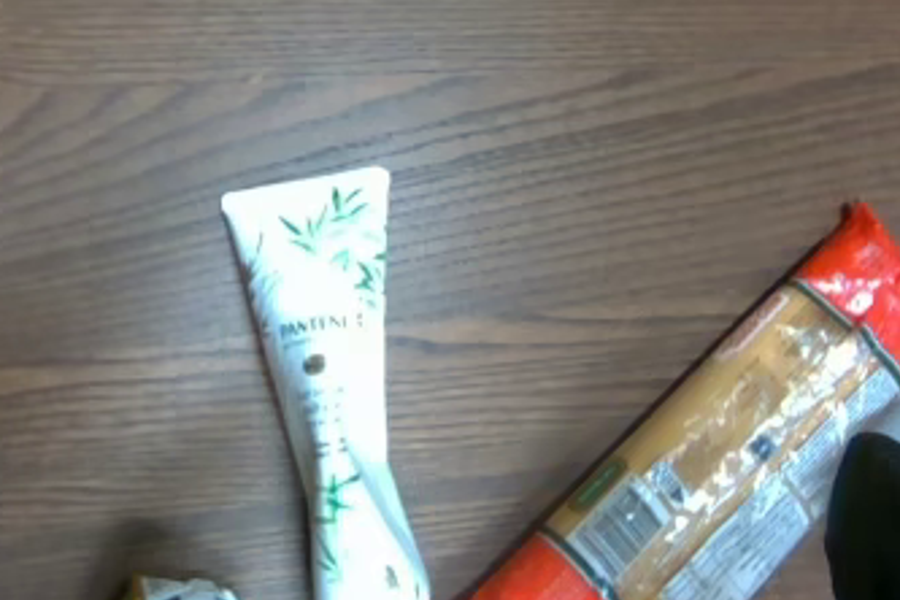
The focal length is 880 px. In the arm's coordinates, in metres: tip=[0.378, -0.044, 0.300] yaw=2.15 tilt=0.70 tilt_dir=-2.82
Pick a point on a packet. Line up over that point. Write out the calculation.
Packet: pixel (639, 566)
Going straight down, the gripper lands at: (205, 396)
Gap right in the picture ≈ 0.199 m
Gap up in the picture ≈ -0.075 m
Picture right, in the arm's axes = (cos(yaw), sin(yaw)) = (cos(2.15), sin(2.15)) = (-0.547, 0.837)
Picture up, in the arm's axes = (-sin(yaw), cos(yaw)) = (-0.837, -0.547)
Move = gap right · picture right + gap up · picture up = 0.199 · (-0.547, 0.837) + (-0.075) · (-0.837, -0.547) = (-0.046, 0.208) m
New position = tip + move = (0.378, -0.044) + (-0.046, 0.208) = (0.332, 0.164) m
Distance to move = √((-0.046)² + 0.208²) = 0.213 m
Lined up before the move (within 0.02 m)? 0.213 ≥ 0.02, so no
